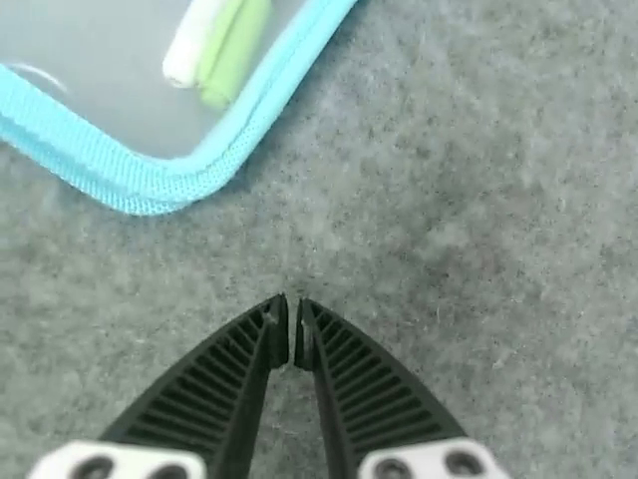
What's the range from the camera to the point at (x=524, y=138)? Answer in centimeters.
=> Somewhere near 18.1 cm.
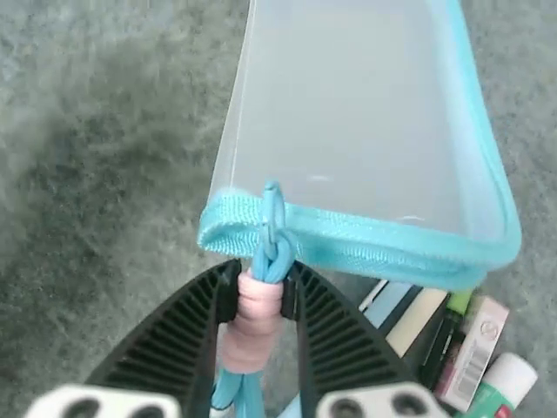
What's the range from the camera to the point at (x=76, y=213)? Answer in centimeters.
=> Somewhere near 20.8 cm.
